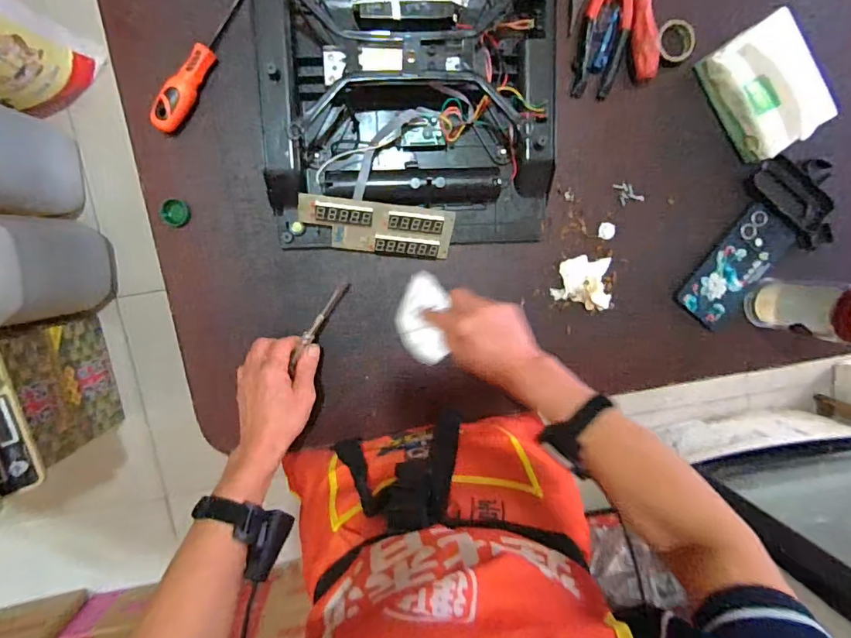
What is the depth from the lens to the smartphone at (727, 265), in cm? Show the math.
Edges: (778, 216), (691, 315)
Real size across the line of sight ~ 17.2 cm
Size in the image = sqrt((778 - 691)**2 + (315 - 216)**2) = 132 px
Focal length ~ 480 px
Depth = focal length * real size / size in the image = 480 * 17.2 / 132 = 62.5 cm
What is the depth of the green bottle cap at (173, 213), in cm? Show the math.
Edges: (159, 213), (191, 213)
Real size across the line of sight ~ 3.9 cm
Size in the image = 191 - 159 = 32 px
Depth = focal length * real size / size in the image = 480 * 3.9 / 32 = 58.5 cm
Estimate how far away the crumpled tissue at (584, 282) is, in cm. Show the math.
Edges: (550, 295), (611, 295)
Real size across the line of sight ~ 7.8 cm
Size in the image = 611 - 550 = 61 px
Depth = focal length * real size / size in the image = 480 * 7.8 / 61 = 61.4 cm
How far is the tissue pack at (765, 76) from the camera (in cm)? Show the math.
Edges: (740, 32), (801, 141)
Real size across the line of sight ~ 14.7 cm
Size in the image = sqrt((801 - 740)**2 + (141 - 32)**2) = 125 px
Depth = focal length * real size / size in the image = 480 * 14.7 / 125 = 56.4 cm
